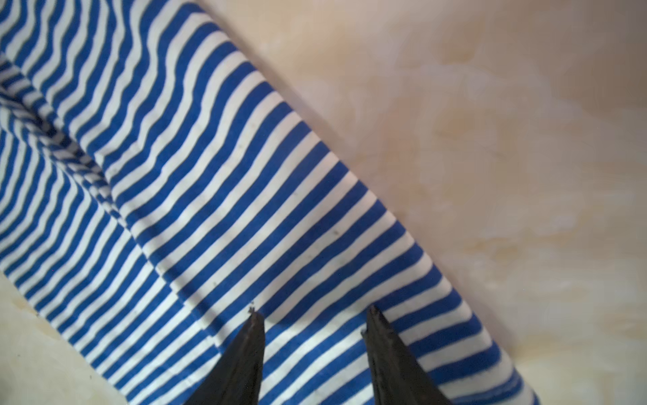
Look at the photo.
**Question:** How far off is the spot at (238, 355) from whoever took this picture?
**Answer:** It's 70 mm away.

**Question:** How far are the spot at (353, 292) and the spot at (122, 312) from each other?
**Answer:** Just about 138 mm.

**Question:** How much farther into the scene does the spot at (122, 312) lie than the spot at (353, 292)?
**Answer:** About 41 mm.

